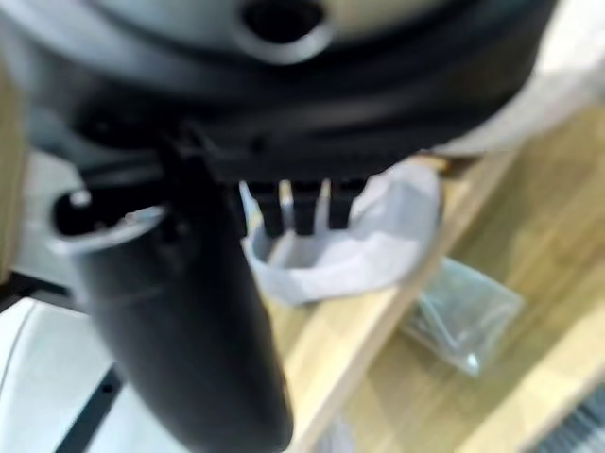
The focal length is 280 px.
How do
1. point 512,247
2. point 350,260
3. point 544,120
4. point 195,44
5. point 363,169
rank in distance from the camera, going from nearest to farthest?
point 195,44 < point 363,169 < point 544,120 < point 350,260 < point 512,247

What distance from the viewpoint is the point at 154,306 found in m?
0.062

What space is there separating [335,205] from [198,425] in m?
0.116

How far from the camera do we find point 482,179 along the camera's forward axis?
147 millimetres

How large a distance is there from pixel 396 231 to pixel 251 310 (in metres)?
0.116

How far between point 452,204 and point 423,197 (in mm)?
15

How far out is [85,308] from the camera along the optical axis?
6.4 centimetres

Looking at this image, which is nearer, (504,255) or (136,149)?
(136,149)

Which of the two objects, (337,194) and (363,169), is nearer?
(363,169)

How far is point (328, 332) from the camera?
219mm

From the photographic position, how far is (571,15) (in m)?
0.089

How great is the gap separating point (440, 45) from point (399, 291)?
0.153 meters

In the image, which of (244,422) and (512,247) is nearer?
(244,422)

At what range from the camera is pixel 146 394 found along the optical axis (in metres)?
0.075

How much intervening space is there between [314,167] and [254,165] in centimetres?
1.3

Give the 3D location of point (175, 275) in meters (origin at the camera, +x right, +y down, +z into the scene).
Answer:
(-0.027, 0.009, 0.062)

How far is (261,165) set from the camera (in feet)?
0.209

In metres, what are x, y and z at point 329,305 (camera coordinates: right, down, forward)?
(0.024, 0.057, 0.231)

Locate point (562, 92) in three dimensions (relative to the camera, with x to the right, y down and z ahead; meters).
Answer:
(0.096, -0.052, 0.103)

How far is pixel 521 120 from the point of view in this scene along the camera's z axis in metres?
0.111

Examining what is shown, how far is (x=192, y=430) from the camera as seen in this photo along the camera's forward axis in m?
0.081

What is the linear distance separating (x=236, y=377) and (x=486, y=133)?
0.429ft

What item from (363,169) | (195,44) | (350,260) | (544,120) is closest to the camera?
(195,44)
